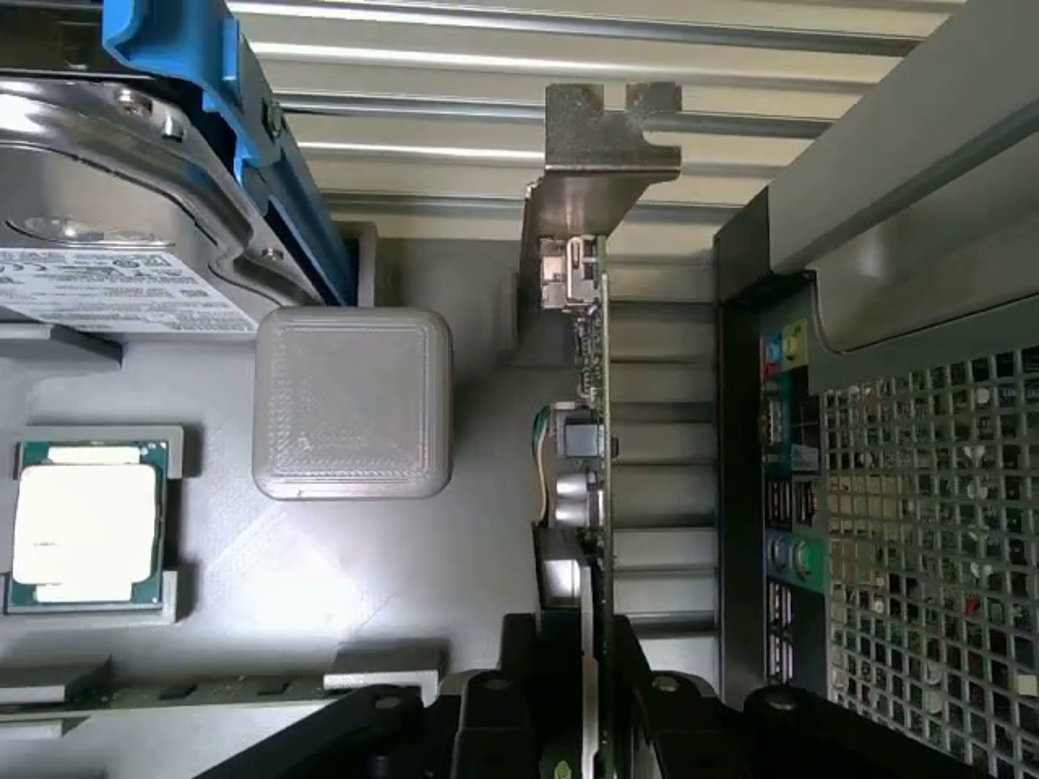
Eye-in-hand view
How much jaw opening does the grey square block require? Answer in a sentence. From the image, the width of the grey square block is estimated at 2.8cm.
How far away from the viewer does the processor chip sit? Answer in a sentence. Along the camera's viewing axis, the processor chip is 20.2cm out.
I need the actual distance from the gpu at pixel column 585, row 440 to the grey square block at pixel column 354, row 404, not the on-screen one. Answer in a sentence. A straight line from the gpu to the grey square block would be 5.5cm long.
Need depth of the gpu from the camera. Tell me briefly. The gpu is at a depth of 13.1cm.
Okay, the hard drive versus the grey square block: which one's closer to the camera? Answer in a sentence. Between the hard drive and the grey square block, the one more in the foreground is the grey square block.
